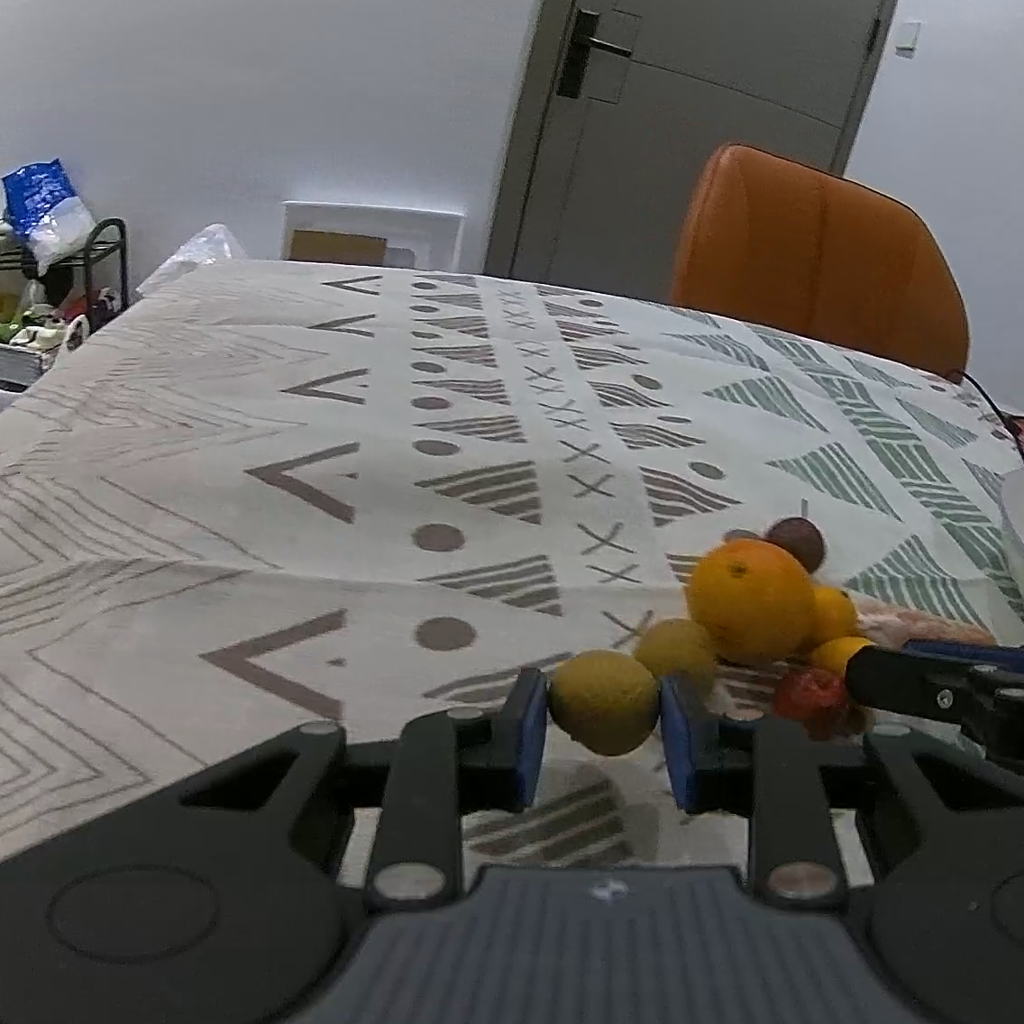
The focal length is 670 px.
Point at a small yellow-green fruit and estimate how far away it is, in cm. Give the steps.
Location: (603, 702)
Edges: (603, 650), (603, 755)
Size in the image = 755 − 650 = 105 px
True size ≈ 2.4 cm
Distance from the camera = focal length × true size ÷ size in the image = 670 × 2.4 ÷ 105 = 15.3 cm
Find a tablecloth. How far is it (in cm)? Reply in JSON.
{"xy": [254, 466], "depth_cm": 23.3}
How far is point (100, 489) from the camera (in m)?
0.201
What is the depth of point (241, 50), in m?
1.120
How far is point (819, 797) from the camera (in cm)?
7.6
